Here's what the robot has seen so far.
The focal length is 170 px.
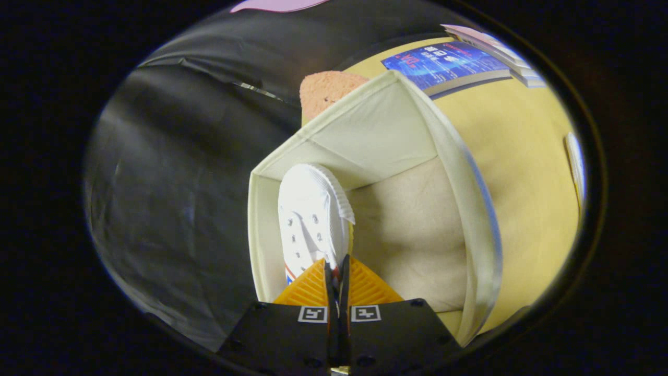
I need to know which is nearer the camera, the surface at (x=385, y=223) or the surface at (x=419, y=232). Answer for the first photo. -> the surface at (x=419, y=232)
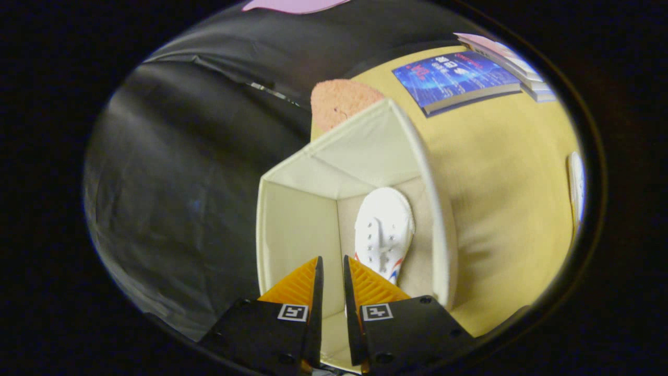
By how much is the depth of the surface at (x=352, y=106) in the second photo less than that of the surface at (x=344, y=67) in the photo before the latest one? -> 7 in
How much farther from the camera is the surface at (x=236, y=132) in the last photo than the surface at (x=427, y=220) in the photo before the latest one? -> 9 in
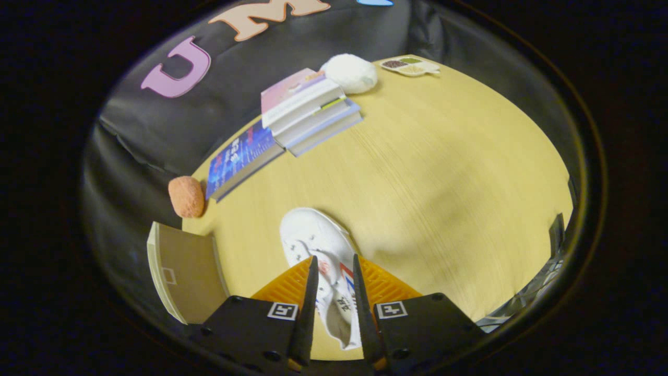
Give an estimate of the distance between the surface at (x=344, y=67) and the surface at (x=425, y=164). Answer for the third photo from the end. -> approximately 21 in
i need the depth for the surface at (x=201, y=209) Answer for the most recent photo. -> approximately 16 in
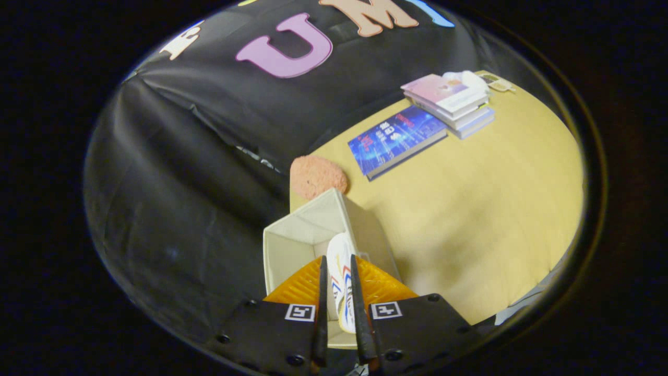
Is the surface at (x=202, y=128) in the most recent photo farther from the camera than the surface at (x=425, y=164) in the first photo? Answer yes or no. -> yes
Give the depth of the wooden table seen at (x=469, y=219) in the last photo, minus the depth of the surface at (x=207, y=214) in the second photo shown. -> -3 in
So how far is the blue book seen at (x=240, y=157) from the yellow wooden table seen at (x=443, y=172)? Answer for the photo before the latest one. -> approximately 17 in
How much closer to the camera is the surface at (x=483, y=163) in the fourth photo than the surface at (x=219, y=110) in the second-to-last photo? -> 8 in
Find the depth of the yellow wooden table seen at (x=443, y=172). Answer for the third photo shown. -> approximately 9 in
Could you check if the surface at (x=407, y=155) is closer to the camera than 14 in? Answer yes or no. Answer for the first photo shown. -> yes
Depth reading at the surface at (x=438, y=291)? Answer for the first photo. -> approximately 6 in
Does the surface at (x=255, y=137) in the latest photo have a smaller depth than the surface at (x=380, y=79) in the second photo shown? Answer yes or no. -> no
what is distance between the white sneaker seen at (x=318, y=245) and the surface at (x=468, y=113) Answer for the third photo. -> approximately 16 in
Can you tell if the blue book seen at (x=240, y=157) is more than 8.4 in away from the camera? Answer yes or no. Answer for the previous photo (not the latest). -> yes
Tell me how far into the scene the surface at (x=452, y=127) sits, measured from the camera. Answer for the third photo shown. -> approximately 10 in
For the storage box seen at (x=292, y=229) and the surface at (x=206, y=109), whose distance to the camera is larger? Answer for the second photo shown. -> the surface at (x=206, y=109)
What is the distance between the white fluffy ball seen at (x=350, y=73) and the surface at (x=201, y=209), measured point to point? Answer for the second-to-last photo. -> approximately 23 in
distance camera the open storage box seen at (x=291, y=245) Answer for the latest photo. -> approximately 14 in
